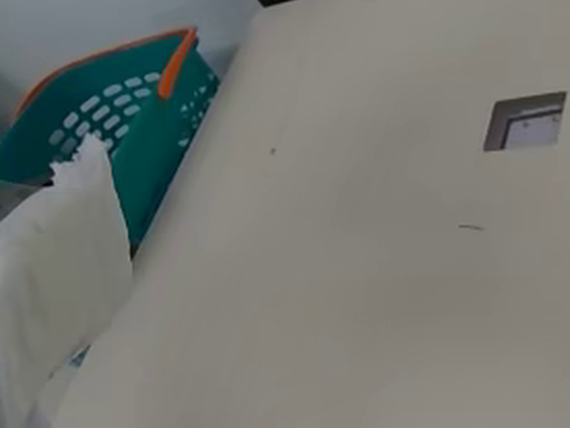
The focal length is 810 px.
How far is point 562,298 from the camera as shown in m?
0.506

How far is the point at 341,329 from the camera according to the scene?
606 mm

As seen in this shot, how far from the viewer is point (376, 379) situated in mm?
563

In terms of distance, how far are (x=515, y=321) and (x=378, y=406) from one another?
0.109m

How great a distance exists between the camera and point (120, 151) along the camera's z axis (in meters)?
0.815

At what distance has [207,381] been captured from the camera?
2.180ft

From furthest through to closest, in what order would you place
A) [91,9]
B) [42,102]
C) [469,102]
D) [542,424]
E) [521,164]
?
1. [91,9]
2. [42,102]
3. [469,102]
4. [521,164]
5. [542,424]

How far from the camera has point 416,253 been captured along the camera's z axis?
1.980 feet

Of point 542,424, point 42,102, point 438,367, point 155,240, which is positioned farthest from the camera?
point 42,102

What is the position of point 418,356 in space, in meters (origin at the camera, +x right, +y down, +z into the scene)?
(0.091, 0.098, 0.551)

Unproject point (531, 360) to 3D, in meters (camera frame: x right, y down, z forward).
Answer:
(0.155, 0.093, 0.496)

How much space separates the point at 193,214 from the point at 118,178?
0.254 ft

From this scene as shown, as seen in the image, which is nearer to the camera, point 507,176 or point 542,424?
point 542,424

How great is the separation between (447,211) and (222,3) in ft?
1.745

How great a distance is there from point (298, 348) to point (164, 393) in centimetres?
13.2

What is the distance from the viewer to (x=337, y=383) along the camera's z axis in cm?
58.1

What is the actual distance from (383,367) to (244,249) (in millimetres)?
207

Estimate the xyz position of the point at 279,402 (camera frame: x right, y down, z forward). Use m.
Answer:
(-0.002, 0.138, 0.604)

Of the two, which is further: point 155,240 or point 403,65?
point 155,240

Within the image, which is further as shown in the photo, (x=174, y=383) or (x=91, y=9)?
(x=91, y=9)

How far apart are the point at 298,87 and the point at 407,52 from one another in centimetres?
12.4

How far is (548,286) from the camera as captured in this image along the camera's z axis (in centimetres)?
51.8

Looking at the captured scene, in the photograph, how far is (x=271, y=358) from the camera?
2.081ft
